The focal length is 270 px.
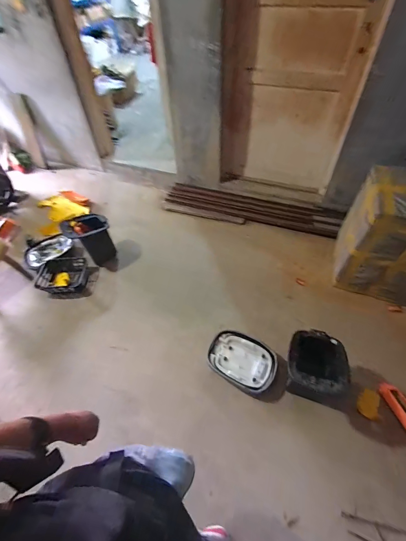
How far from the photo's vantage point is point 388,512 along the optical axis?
111.3cm

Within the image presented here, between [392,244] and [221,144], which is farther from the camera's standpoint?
[221,144]

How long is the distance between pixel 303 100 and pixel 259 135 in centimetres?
37.6

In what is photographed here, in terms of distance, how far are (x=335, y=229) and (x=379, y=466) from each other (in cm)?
155.6

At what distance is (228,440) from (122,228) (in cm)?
184.3

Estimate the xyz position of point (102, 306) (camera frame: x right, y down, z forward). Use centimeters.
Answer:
(-63.7, 22.7, 171.8)

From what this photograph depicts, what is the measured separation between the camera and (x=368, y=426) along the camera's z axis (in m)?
1.249

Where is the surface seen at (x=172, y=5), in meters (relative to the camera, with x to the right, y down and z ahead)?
(-0.182, -1.587, 1.618)

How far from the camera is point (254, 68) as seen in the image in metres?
1.845

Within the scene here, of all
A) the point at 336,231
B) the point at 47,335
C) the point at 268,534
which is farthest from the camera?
the point at 336,231

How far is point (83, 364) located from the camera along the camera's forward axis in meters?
1.472

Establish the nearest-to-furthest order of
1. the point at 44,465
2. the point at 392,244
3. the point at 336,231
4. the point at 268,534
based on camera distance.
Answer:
the point at 44,465, the point at 268,534, the point at 392,244, the point at 336,231

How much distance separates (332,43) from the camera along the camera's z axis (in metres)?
1.617

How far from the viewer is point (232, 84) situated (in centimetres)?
188.9

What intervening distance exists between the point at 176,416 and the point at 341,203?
6.182 feet

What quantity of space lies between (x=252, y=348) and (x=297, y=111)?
170.8cm

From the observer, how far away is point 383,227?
1.422 meters

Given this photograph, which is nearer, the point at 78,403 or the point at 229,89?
the point at 78,403

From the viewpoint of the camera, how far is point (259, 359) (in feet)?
4.730

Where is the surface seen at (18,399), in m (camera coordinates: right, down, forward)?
(-0.950, 0.661, 1.387)

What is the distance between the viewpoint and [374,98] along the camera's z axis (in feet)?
5.814

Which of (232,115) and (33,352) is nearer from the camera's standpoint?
(33,352)

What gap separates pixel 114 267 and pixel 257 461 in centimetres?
145.0
